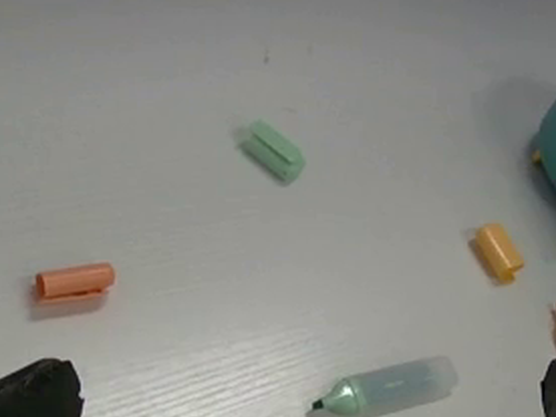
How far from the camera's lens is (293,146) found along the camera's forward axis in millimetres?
558

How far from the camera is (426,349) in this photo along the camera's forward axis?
508mm

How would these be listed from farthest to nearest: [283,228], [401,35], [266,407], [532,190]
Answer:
[401,35] → [532,190] → [283,228] → [266,407]

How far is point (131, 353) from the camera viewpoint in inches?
17.28

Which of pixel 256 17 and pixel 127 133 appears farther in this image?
pixel 256 17

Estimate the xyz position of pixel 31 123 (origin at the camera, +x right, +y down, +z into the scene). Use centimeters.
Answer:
(-15.3, -5.2, 51.3)

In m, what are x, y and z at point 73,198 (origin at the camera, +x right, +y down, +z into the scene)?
(-0.123, -0.005, 0.490)

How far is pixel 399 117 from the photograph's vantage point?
0.640 metres

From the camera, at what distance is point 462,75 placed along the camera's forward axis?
27.79 inches

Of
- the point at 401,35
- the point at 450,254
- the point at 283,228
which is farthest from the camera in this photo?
the point at 401,35

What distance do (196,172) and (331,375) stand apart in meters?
0.164

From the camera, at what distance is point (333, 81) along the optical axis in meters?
0.639

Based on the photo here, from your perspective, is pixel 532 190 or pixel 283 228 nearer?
pixel 283 228

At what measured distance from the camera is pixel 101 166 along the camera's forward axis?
511mm

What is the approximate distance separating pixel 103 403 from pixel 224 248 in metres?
0.130

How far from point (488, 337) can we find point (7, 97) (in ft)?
1.160

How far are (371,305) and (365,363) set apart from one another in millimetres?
45

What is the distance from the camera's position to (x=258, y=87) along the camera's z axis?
0.605 m

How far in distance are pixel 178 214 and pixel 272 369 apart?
0.118 m

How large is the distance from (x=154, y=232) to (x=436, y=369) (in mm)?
198

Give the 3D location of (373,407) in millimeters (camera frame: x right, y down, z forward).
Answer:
(58, 121, 468)

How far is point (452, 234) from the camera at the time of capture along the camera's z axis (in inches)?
22.84

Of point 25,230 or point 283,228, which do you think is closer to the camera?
point 25,230
